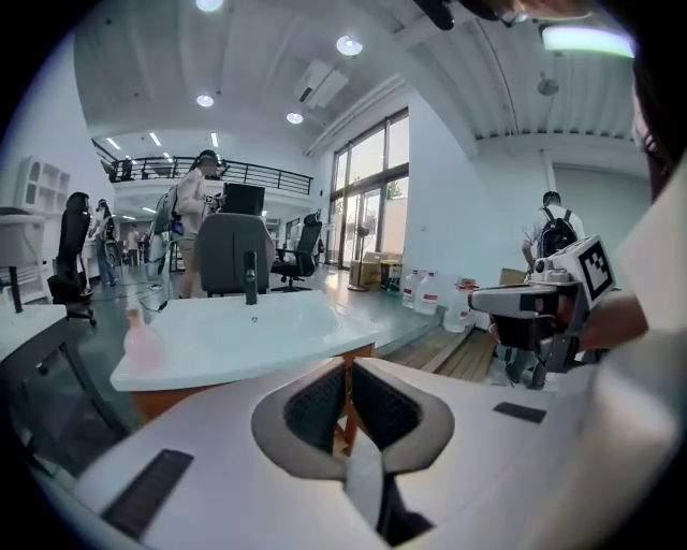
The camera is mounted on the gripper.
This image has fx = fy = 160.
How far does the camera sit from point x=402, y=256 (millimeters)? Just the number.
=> 3267
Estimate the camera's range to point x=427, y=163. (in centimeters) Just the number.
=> 241.6
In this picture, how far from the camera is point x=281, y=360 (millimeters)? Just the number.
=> 282
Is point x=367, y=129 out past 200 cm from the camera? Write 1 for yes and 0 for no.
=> 1
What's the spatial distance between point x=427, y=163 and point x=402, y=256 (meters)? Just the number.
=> 1.870
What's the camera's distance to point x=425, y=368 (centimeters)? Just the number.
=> 106.7
